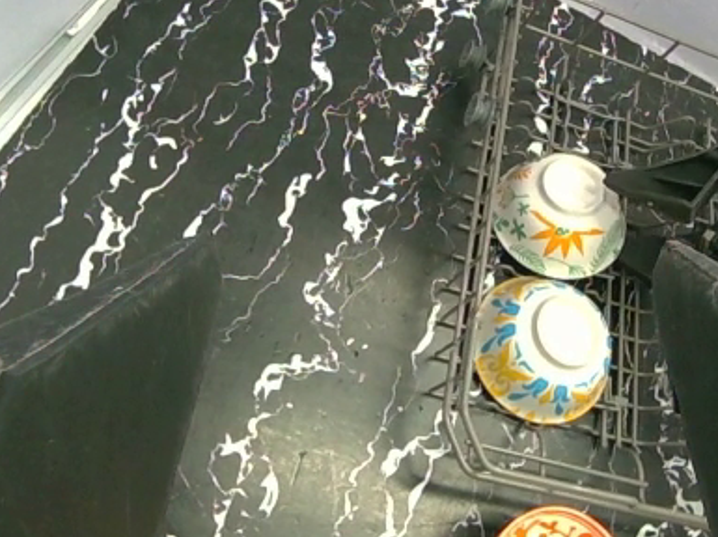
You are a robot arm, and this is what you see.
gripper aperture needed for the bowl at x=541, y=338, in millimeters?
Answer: Just about 106 mm.
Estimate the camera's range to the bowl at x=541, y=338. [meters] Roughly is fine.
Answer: The camera is 0.54 m from the bowl at x=541, y=338.
